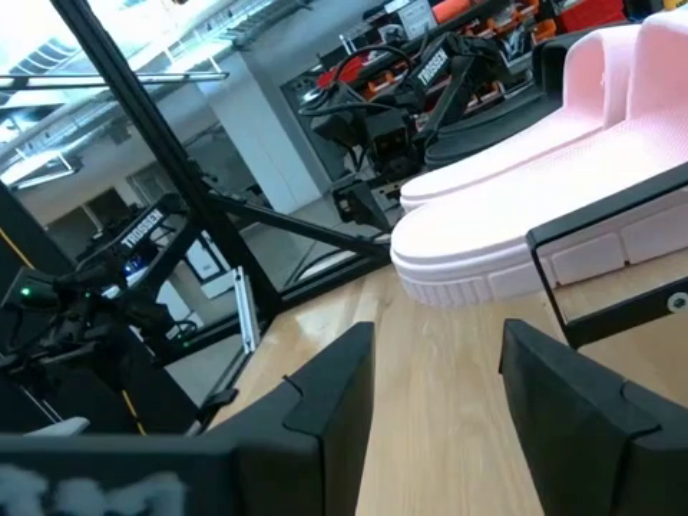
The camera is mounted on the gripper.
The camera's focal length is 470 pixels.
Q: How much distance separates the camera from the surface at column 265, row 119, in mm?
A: 5075 mm
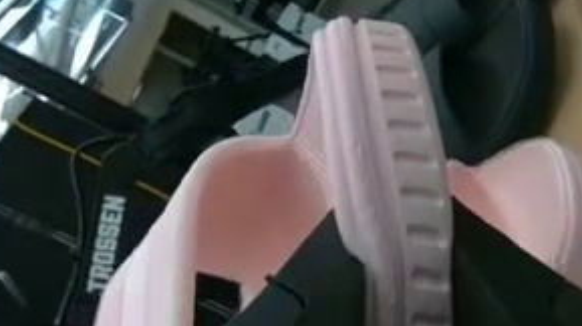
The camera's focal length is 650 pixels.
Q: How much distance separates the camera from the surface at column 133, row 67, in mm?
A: 4841 mm
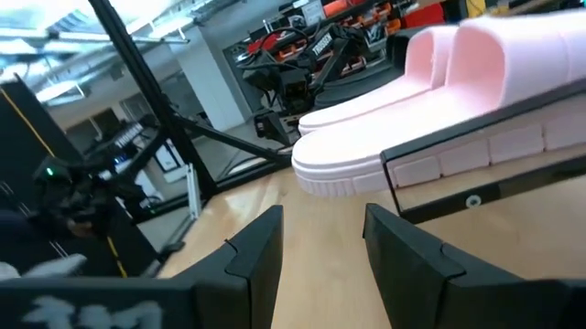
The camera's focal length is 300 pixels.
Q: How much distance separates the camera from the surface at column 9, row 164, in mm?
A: 1873 mm
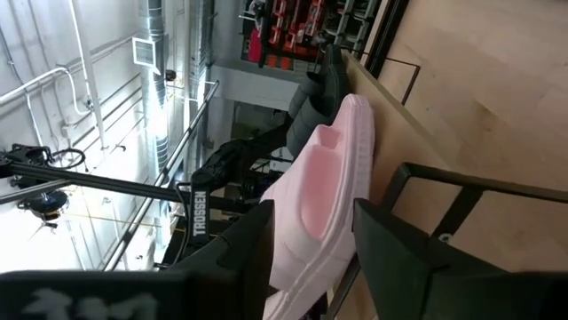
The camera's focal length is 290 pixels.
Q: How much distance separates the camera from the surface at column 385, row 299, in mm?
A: 79 mm
